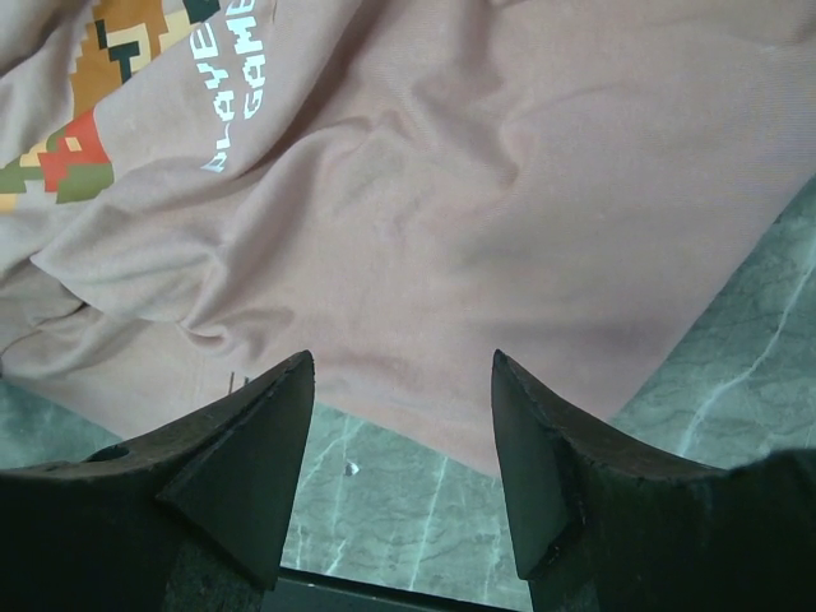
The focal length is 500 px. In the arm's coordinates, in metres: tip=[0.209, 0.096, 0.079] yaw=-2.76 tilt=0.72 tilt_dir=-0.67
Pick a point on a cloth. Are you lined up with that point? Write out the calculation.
Cloth: pixel (400, 190)
Where the gripper would land, going straight down: (474, 307)
Error right in the picture ≈ -0.034 m
Error up in the picture ≈ 0.048 m
Picture right, in the arm's axes = (cos(yaw), sin(yaw)) = (cos(-2.76), sin(-2.76)) = (-0.928, -0.372)
Picture up, in the arm's axes = (-sin(yaw), cos(yaw)) = (0.372, -0.928)
Move = error right × picture right + error up × picture up = -0.034 × (-0.928, -0.372) + 0.048 × (0.372, -0.928) = (0.049, -0.032) m
Goal = tip + move = (0.209, 0.096) + (0.049, -0.032) = (0.258, 0.064) m
Distance to move = √(0.049² + (-0.032)²) = 0.059 m
Lined up (within 0.02 m)? 0.059 ≥ 0.02, so no
